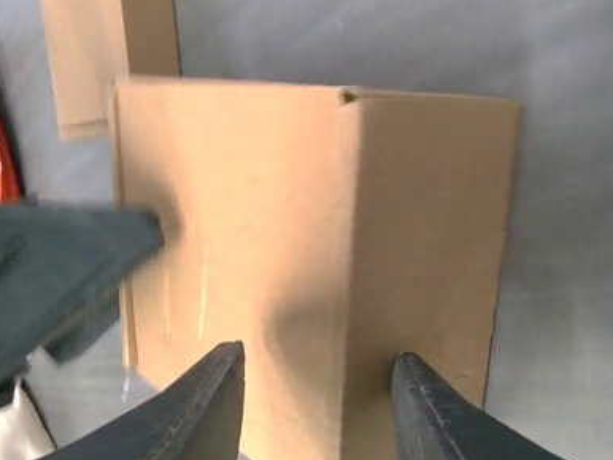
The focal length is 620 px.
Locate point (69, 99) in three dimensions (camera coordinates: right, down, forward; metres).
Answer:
(-0.117, -0.064, 0.315)

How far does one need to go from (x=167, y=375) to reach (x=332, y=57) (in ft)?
0.39

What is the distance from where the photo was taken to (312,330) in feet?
0.47

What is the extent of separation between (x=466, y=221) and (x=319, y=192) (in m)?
0.04

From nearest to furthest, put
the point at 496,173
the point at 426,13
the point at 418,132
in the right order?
the point at 418,132
the point at 496,173
the point at 426,13

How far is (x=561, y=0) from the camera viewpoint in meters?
0.15

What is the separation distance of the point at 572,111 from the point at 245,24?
13.6 centimetres

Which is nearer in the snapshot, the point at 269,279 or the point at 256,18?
the point at 269,279

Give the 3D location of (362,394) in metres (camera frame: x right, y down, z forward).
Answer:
(0.013, 0.039, 0.144)

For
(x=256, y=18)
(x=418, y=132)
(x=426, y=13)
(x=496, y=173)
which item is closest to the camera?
(x=418, y=132)

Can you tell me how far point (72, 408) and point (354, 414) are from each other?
1.258 ft

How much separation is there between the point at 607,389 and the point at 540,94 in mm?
77

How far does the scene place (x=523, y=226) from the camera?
0.17 metres

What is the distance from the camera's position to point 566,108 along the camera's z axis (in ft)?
0.50

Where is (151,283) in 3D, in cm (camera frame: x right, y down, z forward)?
(-5.0, 1.8, 20.3)

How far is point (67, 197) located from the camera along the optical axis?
405 millimetres

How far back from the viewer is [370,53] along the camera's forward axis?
198 millimetres

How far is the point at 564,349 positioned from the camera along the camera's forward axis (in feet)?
0.52

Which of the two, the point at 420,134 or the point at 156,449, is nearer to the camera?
the point at 156,449

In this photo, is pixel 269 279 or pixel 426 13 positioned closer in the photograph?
pixel 269 279

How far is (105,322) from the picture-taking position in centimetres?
23.2

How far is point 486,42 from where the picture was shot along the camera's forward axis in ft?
0.55
